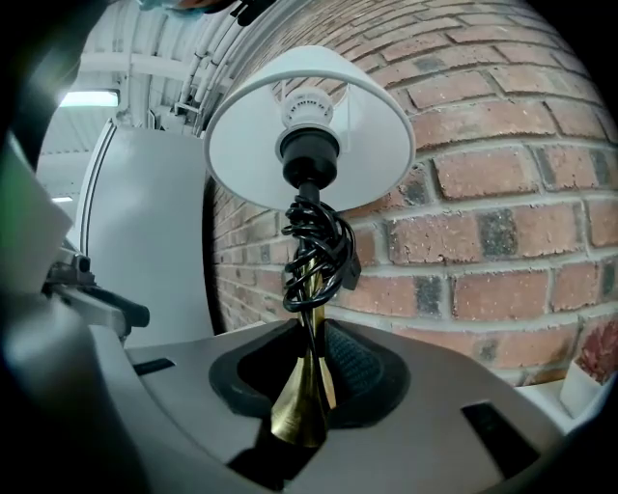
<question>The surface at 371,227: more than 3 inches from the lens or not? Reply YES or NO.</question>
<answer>YES.</answer>
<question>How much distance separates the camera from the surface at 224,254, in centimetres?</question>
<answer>Close to 52.8 centimetres.</answer>
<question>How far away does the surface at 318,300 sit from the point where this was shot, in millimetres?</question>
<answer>It's 95 millimetres away.</answer>
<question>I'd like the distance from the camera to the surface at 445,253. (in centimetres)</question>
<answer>Somewhere near 10.9 centimetres.</answer>
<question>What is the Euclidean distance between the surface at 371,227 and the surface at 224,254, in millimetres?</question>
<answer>Estimated: 555 millimetres.</answer>
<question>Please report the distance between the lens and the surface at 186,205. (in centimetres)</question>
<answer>The surface at 186,205 sits about 50.0 centimetres away.</answer>
